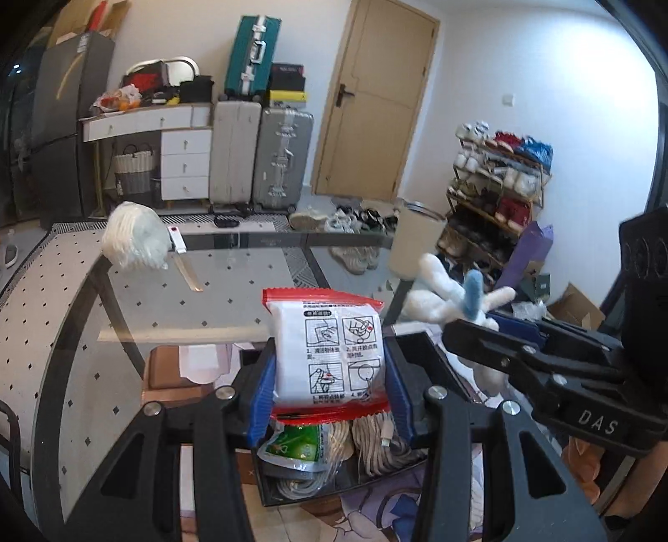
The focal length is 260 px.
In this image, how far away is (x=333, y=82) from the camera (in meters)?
1.657

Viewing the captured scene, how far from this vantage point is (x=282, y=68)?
1261 mm

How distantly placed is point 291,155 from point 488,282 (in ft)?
4.839

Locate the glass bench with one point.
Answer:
[233,288]

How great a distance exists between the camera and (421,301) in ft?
0.427

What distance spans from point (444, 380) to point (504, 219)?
4.755ft

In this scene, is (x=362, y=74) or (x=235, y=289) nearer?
(x=235, y=289)

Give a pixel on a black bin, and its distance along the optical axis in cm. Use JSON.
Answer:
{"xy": [335, 479], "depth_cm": 16.0}

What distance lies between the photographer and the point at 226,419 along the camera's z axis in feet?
0.211

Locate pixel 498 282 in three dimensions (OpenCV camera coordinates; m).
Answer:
(0.966, 0.031, 1.269)

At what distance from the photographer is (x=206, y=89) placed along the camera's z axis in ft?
3.699

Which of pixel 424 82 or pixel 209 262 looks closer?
pixel 209 262

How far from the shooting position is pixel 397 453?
0.167m

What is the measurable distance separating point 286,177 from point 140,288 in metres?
1.130

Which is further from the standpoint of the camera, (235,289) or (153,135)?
(153,135)

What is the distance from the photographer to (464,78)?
148.4 cm

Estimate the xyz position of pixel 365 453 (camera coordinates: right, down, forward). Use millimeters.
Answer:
(26, 142, 170)

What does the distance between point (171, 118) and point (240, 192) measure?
2.330 ft

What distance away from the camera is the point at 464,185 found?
4.981 feet
